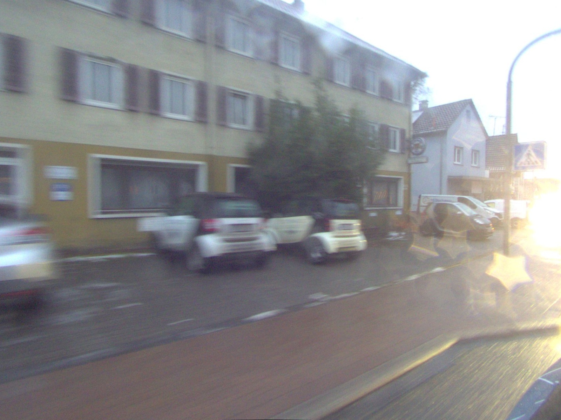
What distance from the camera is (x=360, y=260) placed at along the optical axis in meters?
8.65

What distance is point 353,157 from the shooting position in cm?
1069

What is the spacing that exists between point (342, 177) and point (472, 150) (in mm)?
21019

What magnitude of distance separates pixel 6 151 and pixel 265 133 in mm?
7485

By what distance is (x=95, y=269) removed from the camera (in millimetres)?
6643

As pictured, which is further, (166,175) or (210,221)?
(166,175)

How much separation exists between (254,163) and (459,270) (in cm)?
680

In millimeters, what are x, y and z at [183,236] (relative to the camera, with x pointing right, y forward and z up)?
(-1949, 6965, -507)

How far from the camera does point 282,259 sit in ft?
27.5

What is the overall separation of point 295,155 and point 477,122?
23210mm

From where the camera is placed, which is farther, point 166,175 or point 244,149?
point 244,149

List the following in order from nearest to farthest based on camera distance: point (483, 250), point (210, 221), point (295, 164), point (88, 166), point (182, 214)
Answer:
1. point (210, 221)
2. point (182, 214)
3. point (88, 166)
4. point (295, 164)
5. point (483, 250)

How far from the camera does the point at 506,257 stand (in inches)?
388

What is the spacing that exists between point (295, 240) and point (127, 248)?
437cm

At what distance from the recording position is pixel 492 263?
8616mm

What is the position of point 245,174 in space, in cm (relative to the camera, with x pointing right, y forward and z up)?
(-125, 1219, 121)

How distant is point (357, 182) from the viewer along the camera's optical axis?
1083cm

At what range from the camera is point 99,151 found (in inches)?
349

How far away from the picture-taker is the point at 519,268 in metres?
8.09

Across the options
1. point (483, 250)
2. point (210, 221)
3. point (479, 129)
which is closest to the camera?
point (210, 221)

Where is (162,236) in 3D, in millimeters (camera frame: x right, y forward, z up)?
(-2634, 7690, -560)

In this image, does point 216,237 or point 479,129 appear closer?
point 216,237

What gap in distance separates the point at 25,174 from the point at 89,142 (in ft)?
5.21
